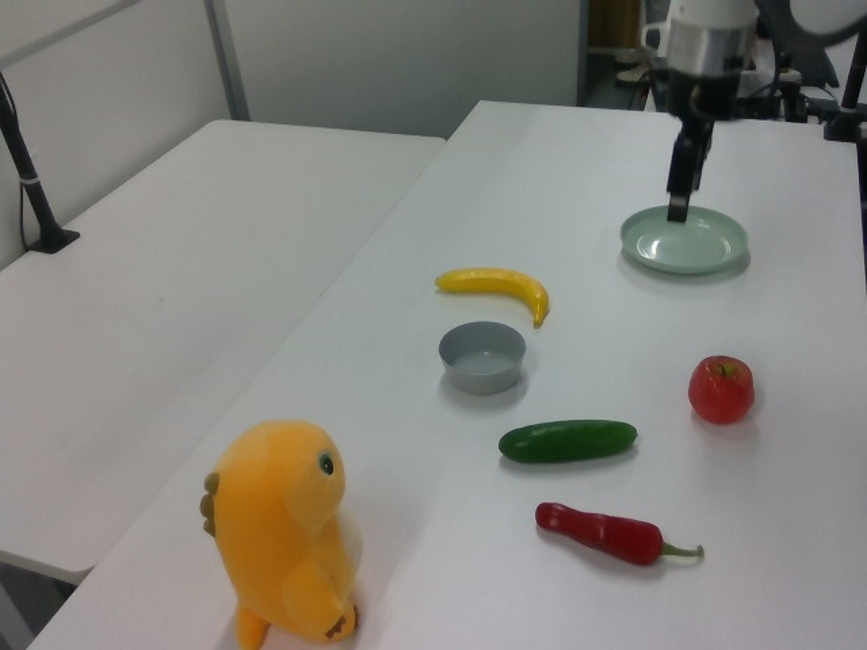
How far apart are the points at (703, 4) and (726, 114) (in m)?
0.13
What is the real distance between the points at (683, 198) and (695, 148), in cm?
6.7
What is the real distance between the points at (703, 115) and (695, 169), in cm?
6.2
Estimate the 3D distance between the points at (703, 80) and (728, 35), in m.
0.08
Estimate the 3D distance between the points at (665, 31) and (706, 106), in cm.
9.3
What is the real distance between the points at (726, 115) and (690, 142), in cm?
5.6
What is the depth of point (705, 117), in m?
0.91
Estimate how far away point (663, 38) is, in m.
0.91
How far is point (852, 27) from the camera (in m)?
0.74
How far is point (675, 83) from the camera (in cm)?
90.7
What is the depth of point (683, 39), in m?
0.87
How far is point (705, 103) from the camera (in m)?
0.90
